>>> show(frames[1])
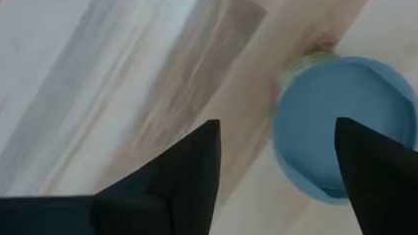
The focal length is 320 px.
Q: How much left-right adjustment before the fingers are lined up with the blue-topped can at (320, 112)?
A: Approximately 0.9 inches right.
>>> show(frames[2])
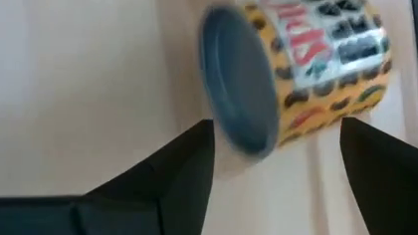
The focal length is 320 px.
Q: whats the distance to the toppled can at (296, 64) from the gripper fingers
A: I estimate 1.0 inches.
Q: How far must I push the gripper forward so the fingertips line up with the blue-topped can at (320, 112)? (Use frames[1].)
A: About 1.2 inches.
